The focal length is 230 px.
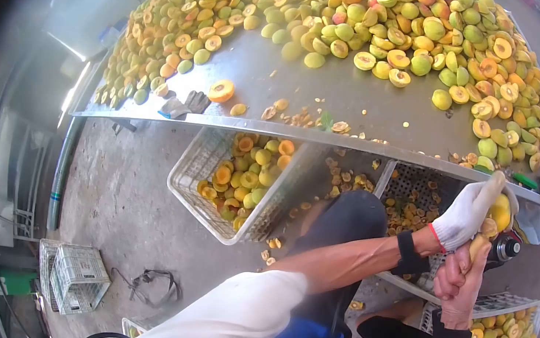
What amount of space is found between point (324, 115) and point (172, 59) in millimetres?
634

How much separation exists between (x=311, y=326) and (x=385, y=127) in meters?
0.462

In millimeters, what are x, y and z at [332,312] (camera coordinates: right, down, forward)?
(116, 287, 374)

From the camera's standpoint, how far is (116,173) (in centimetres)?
130.9

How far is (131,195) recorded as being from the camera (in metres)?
1.197

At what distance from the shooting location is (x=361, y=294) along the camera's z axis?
71.2cm

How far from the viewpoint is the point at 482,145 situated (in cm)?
37.0

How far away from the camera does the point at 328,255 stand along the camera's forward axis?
0.307 meters

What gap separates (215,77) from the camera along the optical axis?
27.05 inches

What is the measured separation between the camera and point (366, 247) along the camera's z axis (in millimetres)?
281

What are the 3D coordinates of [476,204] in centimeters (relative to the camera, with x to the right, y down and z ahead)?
(25.7, 3.9, 19.4)

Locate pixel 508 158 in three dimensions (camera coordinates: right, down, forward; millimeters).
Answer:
(620, -50, 344)

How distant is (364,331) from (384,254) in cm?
59.7

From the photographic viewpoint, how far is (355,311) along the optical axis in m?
0.684

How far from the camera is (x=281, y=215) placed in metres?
0.855
